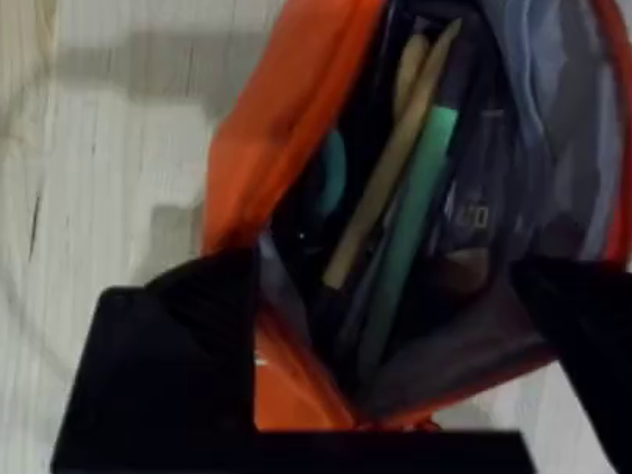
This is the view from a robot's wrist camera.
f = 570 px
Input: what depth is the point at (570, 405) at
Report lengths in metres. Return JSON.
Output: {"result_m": 0.29}
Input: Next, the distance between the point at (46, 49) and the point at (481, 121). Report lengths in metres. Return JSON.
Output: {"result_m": 0.19}
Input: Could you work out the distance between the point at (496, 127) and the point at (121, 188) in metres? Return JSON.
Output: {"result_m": 0.16}
